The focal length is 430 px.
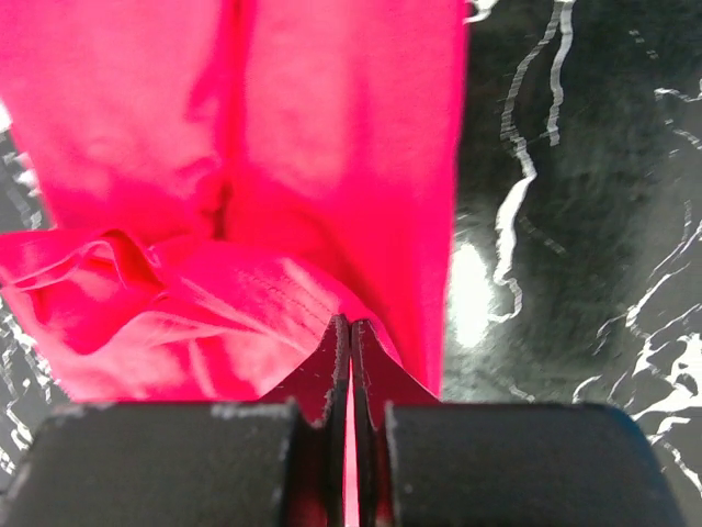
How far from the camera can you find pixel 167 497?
0.030 metres

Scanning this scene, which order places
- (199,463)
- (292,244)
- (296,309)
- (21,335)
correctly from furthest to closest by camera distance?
(21,335) → (292,244) → (296,309) → (199,463)

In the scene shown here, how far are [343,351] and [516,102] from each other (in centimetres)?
11.8

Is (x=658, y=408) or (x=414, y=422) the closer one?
(x=414, y=422)

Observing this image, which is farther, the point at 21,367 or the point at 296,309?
the point at 21,367

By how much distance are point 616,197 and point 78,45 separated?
0.240 metres

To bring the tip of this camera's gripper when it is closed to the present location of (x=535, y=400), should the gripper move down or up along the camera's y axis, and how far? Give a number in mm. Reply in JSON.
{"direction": "down", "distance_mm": 48}

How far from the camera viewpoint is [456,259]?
196mm

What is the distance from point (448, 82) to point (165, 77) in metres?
0.119

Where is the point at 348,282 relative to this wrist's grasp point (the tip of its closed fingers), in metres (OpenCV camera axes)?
(-0.001, -0.013, 0.040)

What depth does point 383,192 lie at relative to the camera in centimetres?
17.6

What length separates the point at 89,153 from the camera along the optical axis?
0.689ft

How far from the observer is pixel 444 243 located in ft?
0.613

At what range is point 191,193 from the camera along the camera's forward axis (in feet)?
0.651

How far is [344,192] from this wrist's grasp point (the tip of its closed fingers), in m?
0.058

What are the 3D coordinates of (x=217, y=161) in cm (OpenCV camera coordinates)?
(-6.2, -4.7, 19.1)

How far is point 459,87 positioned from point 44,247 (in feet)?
0.648

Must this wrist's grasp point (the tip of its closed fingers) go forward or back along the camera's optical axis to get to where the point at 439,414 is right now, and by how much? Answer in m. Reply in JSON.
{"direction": "back", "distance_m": 0.115}

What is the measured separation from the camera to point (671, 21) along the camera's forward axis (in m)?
0.140

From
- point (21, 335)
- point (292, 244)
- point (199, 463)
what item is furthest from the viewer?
point (21, 335)

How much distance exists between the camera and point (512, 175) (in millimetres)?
173

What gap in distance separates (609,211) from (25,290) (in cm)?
26.2

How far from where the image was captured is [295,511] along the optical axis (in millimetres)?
42

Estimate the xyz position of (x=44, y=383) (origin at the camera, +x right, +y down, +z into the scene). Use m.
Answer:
(-0.242, 0.090, 0.331)

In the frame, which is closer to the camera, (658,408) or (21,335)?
(658,408)

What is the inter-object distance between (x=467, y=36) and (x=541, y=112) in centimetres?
3.9

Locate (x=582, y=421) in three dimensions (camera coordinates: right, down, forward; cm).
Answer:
(1.8, 1.2, 3.3)
